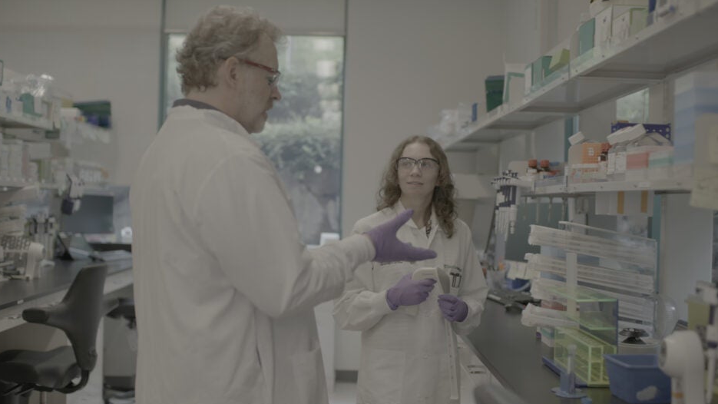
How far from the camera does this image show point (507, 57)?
16.8 feet

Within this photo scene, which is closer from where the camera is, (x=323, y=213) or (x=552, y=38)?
(x=552, y=38)

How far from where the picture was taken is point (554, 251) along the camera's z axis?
3.08m

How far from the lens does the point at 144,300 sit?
4.76ft

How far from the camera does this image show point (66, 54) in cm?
543

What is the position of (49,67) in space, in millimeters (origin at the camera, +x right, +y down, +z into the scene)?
(-2755, -1193, 5426)

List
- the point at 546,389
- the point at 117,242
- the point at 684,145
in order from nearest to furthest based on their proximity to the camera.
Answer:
the point at 684,145
the point at 546,389
the point at 117,242

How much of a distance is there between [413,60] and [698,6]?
165 inches

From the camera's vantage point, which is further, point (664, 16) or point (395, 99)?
point (395, 99)

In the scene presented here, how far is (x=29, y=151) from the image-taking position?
3938mm

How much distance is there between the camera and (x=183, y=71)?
149 cm

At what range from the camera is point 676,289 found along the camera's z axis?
2.21 metres

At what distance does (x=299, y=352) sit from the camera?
1468mm

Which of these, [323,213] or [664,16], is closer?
[664,16]

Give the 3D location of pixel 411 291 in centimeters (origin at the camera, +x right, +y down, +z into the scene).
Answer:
(18, 30, 209)

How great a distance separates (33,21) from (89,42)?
0.54 metres

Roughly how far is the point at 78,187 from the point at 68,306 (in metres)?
1.79

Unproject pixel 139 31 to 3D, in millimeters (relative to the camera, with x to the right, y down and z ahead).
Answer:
(-1943, -1511, 5404)

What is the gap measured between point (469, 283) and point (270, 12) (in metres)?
3.78

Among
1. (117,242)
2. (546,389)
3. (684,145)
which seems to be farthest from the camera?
(117,242)

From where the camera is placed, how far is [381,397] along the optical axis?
220cm

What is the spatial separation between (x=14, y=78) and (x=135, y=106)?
149 cm

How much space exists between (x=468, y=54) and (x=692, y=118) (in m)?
4.19
